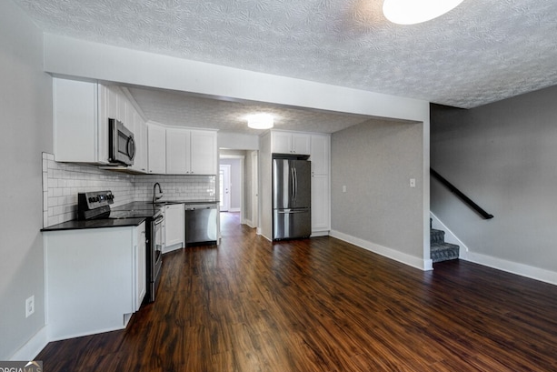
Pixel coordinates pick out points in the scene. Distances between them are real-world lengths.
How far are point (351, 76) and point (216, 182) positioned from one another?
11.2ft

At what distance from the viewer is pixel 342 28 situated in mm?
1669

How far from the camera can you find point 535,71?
2.37m

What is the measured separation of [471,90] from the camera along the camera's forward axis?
9.35 ft

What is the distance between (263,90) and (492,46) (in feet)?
6.29

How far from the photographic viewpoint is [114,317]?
1.88 m

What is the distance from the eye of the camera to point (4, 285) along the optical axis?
134cm

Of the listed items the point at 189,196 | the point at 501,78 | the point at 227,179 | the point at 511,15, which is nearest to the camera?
the point at 511,15

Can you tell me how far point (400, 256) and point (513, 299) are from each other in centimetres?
129

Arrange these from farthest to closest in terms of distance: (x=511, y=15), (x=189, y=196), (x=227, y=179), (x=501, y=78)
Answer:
(x=227, y=179)
(x=189, y=196)
(x=501, y=78)
(x=511, y=15)

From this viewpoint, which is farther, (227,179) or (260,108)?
(227,179)

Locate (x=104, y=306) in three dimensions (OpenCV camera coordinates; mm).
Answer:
(-1388, 952, 1855)

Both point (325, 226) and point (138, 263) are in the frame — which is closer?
point (138, 263)

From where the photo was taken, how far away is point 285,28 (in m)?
1.66

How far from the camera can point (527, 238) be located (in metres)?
3.04

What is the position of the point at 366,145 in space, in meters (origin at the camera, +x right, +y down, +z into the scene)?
(1.58, -0.74, 4.29)

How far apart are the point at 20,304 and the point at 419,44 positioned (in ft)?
10.9

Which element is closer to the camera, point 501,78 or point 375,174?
point 501,78

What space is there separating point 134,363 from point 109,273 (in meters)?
0.70

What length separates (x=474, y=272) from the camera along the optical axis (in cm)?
320

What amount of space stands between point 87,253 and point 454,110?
5089mm

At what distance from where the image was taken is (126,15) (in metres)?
1.53

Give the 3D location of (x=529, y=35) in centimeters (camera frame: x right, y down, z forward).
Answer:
(185, -111, 178)
